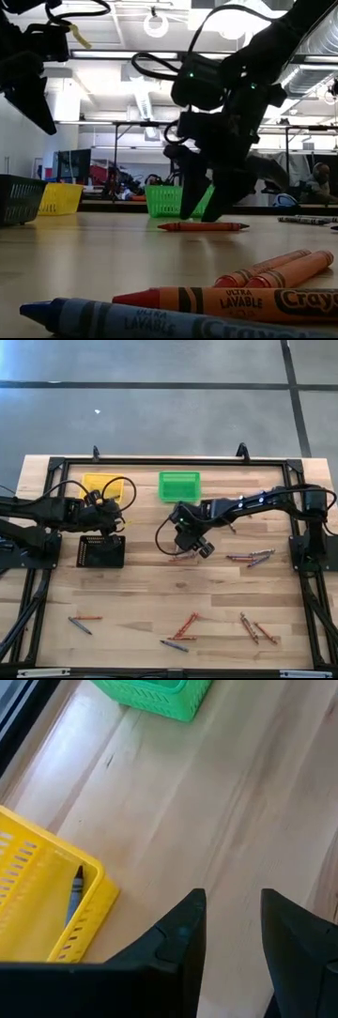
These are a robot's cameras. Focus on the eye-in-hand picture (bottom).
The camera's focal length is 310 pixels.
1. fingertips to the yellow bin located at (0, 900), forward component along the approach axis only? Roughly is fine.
131 millimetres
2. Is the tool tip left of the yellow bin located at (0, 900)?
no
